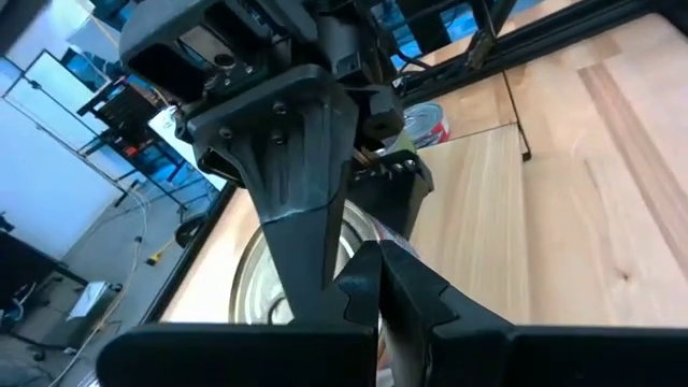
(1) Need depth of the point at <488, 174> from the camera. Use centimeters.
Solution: 31.4
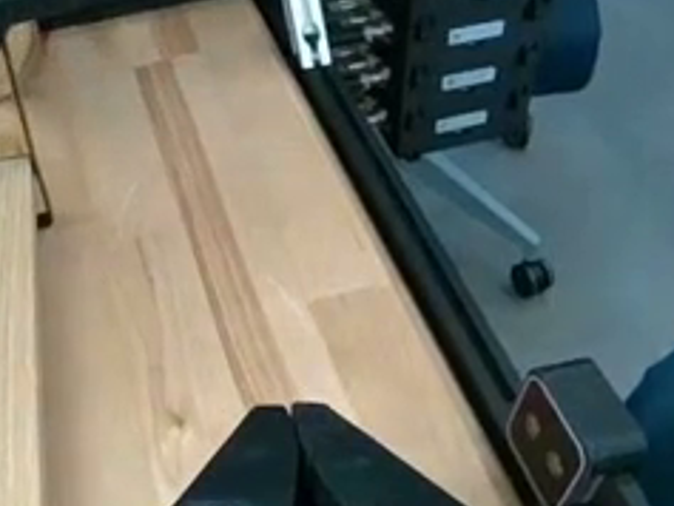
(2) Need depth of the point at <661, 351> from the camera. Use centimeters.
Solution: 146.2
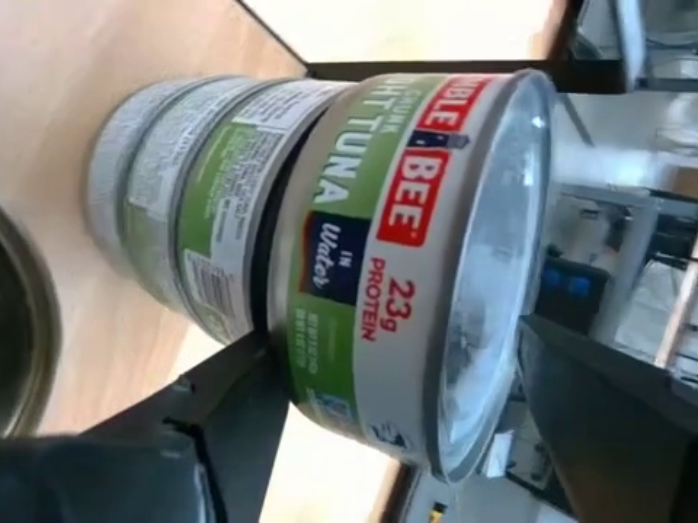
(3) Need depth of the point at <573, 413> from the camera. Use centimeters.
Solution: 8.2
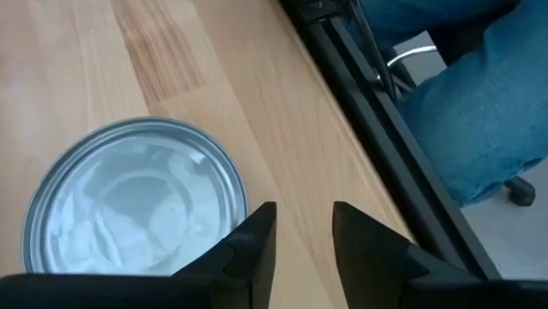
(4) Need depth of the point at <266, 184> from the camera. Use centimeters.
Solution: 16.0
